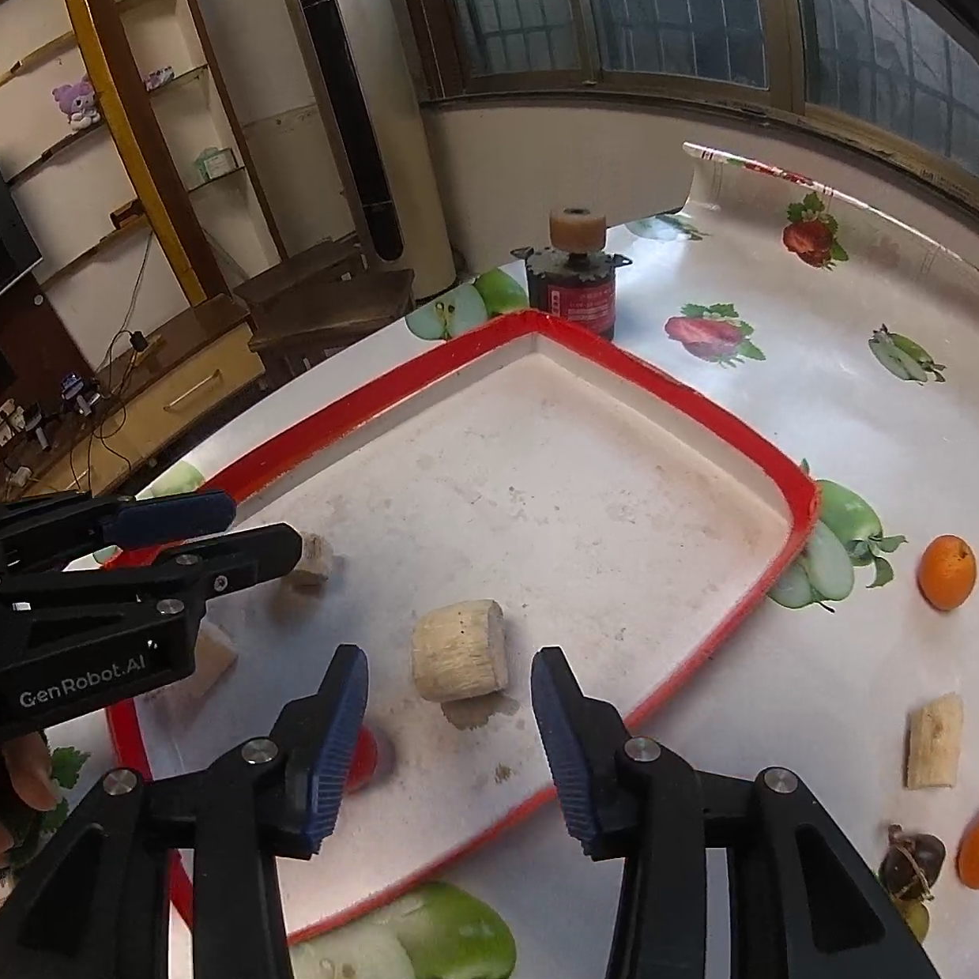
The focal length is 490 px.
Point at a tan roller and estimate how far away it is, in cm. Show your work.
Pixel: (457, 644)
Edges: (454, 605), (462, 698)
Span in the image = sqrt((462 - 454)^2 + (698 - 605)^2) = 93 px
Real span: about 3.2 cm
Depth = focal length * real span / span in the image = 490 * 3.2 / 93 = 16.9 cm
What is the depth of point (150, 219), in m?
1.284
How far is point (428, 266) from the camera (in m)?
1.803
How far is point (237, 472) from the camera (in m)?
0.236
